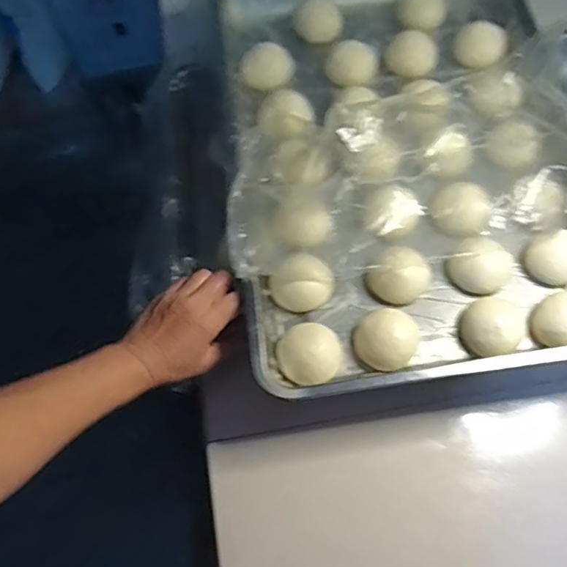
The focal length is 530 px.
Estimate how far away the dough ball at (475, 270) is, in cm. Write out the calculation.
Edges: (445, 266), (514, 266)
Actual size ≈ 7.3 cm
Size in pixels = 514 - 445 = 69 px
Distance from the camera = focal length * actual size / size in pixels = 530 * 7.3 / 69 = 56.1 cm
